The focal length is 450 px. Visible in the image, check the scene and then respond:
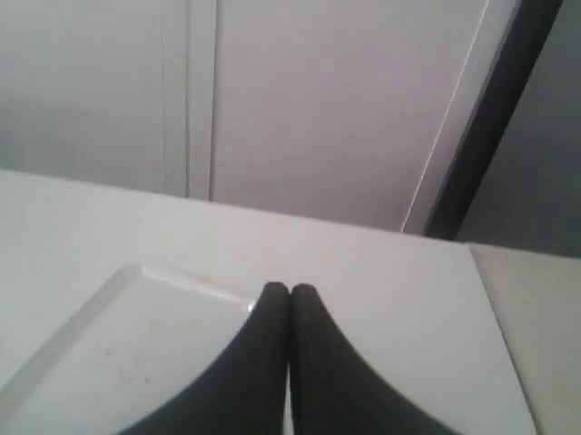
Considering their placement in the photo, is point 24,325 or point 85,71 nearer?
point 24,325

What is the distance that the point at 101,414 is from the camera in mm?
419

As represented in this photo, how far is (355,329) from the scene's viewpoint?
0.546 metres

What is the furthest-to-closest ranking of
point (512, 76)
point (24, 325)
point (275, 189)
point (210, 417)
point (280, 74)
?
point (275, 189)
point (280, 74)
point (512, 76)
point (24, 325)
point (210, 417)

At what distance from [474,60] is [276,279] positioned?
0.626 meters

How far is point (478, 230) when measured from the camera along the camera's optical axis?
104.9 cm

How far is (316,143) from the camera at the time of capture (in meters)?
1.056

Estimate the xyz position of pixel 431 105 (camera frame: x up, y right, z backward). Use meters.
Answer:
(0.201, 0.307, -0.965)

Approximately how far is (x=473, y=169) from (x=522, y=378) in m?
0.562

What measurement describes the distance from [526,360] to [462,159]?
0.549 m

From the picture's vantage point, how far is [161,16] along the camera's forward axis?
941mm

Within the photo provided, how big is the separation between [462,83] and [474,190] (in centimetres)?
24.4

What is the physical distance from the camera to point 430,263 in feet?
2.193

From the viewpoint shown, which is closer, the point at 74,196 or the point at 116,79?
the point at 74,196

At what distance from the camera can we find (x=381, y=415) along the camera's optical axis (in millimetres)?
63

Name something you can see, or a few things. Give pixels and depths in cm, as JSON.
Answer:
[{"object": "tray", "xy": [109, 334], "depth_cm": 49.0}]

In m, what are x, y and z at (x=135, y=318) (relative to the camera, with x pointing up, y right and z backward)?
(-0.137, -0.174, -0.513)

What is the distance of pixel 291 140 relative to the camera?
3.477 feet
